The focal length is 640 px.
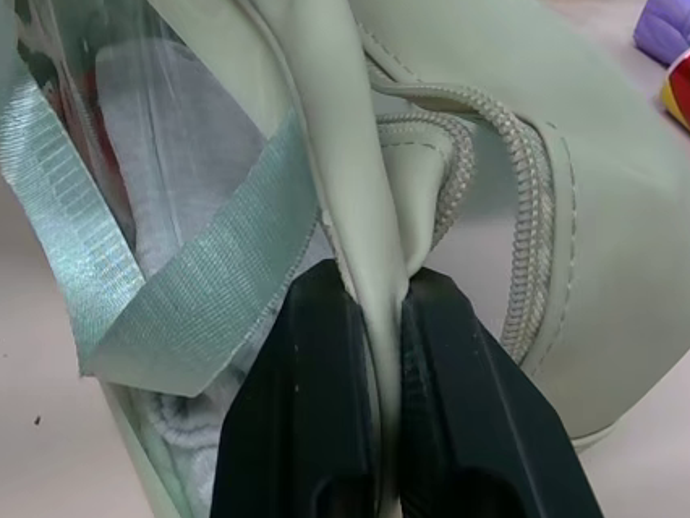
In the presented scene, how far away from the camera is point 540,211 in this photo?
91mm

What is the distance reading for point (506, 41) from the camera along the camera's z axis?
0.114m

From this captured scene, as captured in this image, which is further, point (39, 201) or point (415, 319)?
point (39, 201)

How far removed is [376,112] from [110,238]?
9.2 centimetres

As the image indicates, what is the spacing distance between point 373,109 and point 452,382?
0.043 meters

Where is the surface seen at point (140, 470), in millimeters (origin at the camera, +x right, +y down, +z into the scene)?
(-62, 64, 195)

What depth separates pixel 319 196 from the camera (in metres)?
0.090

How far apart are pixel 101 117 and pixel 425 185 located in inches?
5.54

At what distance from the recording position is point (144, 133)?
0.626ft

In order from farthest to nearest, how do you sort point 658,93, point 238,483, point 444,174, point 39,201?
point 658,93 > point 39,201 > point 444,174 > point 238,483

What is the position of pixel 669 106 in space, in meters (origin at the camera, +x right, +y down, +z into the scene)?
(0.205, -0.097, 0.413)

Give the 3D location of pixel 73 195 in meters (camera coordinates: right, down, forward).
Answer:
(-0.073, -0.017, 0.167)

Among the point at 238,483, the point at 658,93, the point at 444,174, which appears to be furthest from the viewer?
the point at 658,93

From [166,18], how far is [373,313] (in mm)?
81

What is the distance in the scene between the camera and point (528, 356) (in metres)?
0.098

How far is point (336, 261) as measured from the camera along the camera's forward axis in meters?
0.087

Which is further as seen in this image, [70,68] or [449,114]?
[70,68]

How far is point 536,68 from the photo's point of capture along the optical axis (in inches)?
4.33

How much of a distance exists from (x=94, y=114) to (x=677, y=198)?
6.42 inches

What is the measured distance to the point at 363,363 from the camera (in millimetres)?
71

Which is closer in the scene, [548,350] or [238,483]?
[238,483]

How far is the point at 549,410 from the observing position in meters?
0.070

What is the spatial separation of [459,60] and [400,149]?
0.088 ft
